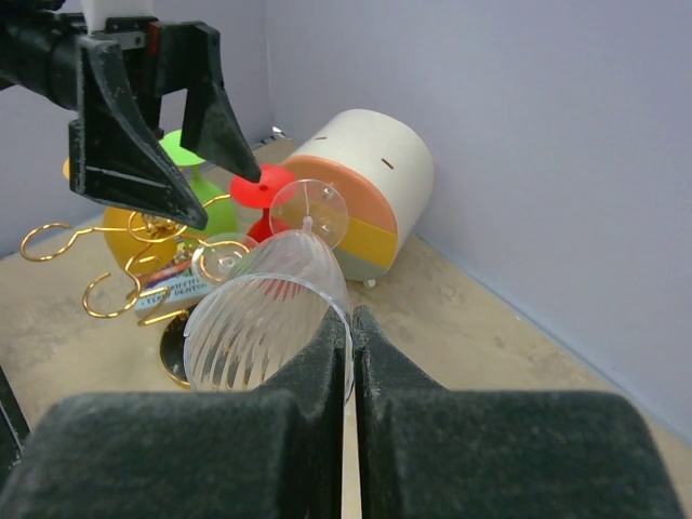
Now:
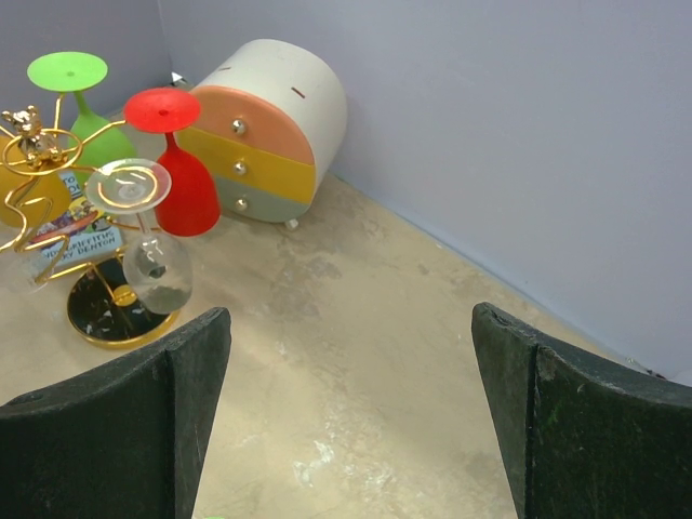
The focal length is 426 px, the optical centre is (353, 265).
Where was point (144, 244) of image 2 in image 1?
hidden
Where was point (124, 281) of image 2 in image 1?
hidden
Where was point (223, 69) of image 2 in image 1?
[318, 139]
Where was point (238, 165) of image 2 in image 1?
[324, 227]
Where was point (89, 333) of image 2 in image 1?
[175, 372]
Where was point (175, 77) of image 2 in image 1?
[275, 130]
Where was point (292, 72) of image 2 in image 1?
[383, 144]
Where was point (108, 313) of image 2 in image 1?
hidden
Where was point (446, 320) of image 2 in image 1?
hidden
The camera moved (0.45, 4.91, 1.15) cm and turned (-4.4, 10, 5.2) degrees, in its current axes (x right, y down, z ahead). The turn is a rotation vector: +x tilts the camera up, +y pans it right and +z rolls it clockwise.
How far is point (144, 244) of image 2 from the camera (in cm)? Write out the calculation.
In image 1: hidden, so can't triangulate
Depth ≈ 43.6 cm
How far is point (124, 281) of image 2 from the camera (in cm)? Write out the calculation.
In image 1: hidden, so can't triangulate
Depth ≈ 63.3 cm
